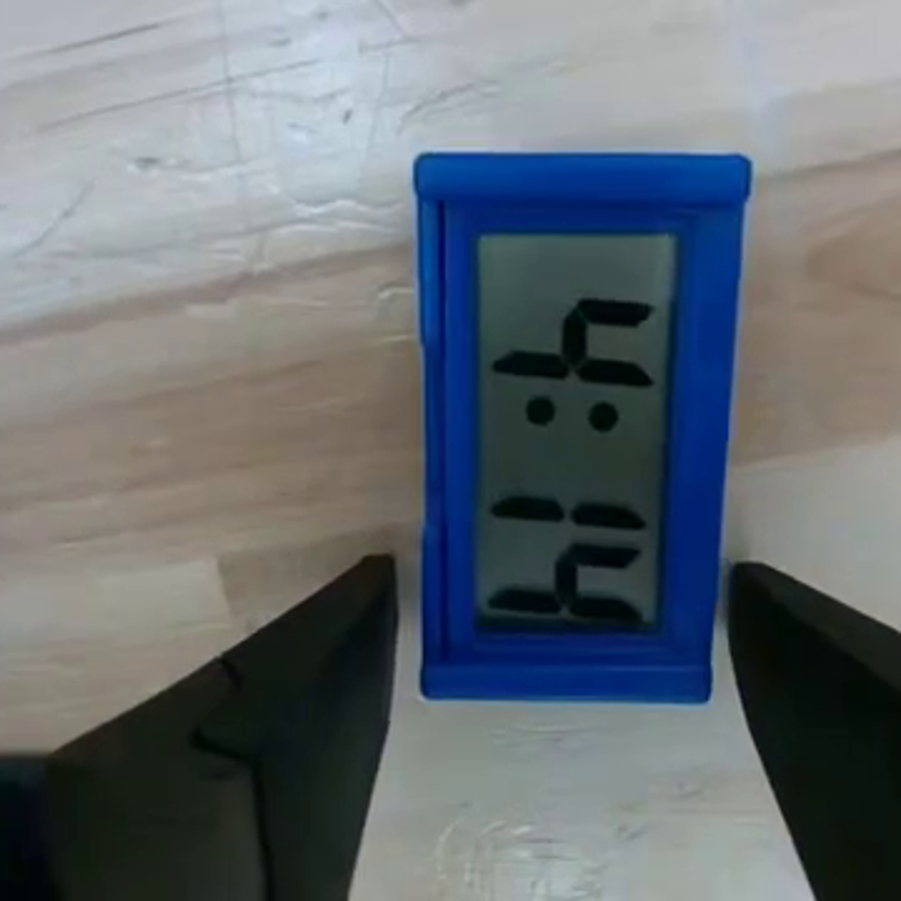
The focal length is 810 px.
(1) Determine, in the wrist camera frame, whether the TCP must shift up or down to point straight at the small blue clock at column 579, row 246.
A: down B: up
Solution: B
